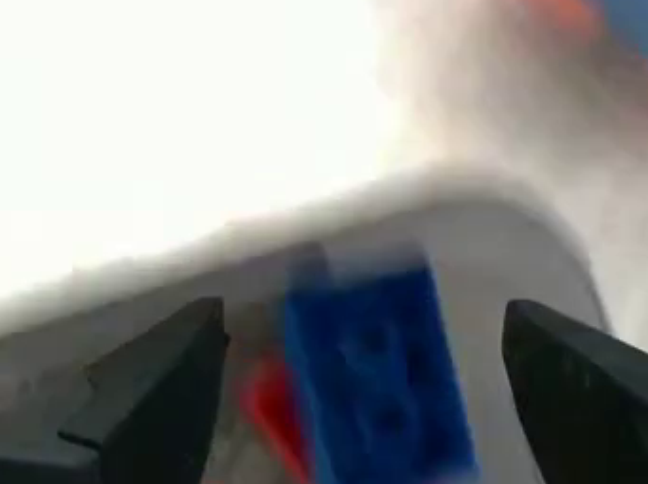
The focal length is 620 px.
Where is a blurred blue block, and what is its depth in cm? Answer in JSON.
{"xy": [379, 380], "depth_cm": 12.9}
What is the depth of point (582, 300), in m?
0.201
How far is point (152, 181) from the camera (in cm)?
16.9
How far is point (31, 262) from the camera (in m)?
0.159
